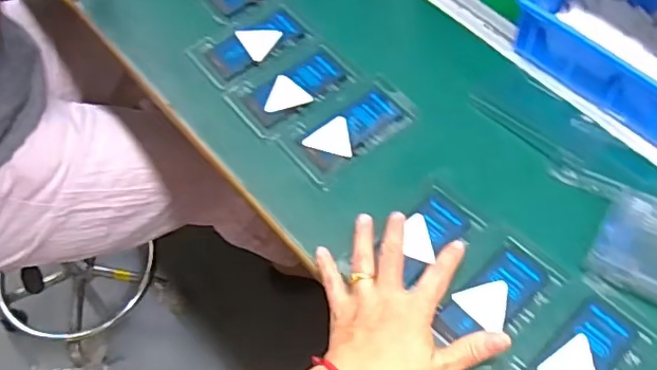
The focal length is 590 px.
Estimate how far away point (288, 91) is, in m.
0.591
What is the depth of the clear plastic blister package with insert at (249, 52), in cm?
62.7
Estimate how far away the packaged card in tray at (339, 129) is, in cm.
56.9
